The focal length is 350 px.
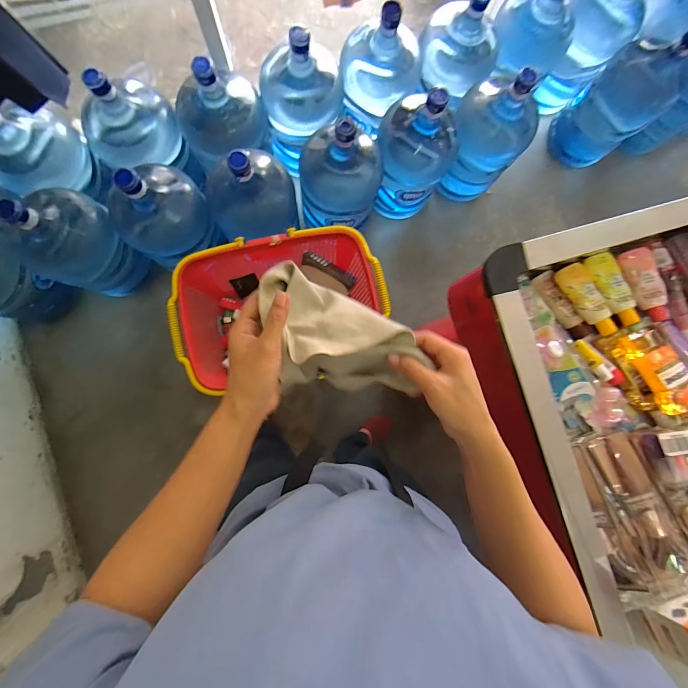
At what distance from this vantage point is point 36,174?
1.095 metres

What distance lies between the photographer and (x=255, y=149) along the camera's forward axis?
3.687ft

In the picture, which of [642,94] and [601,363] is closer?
[601,363]

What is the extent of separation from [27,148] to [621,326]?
63.08 inches

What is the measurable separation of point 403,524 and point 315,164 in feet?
3.514

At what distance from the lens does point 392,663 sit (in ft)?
0.630

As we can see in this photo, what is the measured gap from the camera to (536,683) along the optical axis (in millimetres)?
195

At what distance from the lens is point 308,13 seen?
4.986 ft

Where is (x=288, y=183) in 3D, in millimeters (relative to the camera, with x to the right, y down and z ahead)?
(-171, -494, 1075)

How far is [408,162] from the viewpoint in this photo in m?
1.211

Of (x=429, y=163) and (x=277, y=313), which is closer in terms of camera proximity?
(x=277, y=313)

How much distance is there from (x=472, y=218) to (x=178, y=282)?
125.5 centimetres

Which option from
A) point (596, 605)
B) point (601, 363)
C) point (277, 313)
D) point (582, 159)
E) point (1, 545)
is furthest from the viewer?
point (582, 159)

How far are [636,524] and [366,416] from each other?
945 mm

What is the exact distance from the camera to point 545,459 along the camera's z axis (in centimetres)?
48.9

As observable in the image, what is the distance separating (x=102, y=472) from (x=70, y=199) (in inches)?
38.53

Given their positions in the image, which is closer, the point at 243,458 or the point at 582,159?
the point at 243,458

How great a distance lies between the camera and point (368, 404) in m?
1.397

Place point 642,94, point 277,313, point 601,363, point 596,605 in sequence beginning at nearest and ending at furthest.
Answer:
1. point 277,313
2. point 596,605
3. point 601,363
4. point 642,94

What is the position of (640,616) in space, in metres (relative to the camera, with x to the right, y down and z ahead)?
(0.439, 0.404, 0.516)

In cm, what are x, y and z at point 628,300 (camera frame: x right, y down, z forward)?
(48.7, -7.5, 59.7)

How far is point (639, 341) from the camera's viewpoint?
1.942ft

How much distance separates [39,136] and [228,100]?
1.936ft
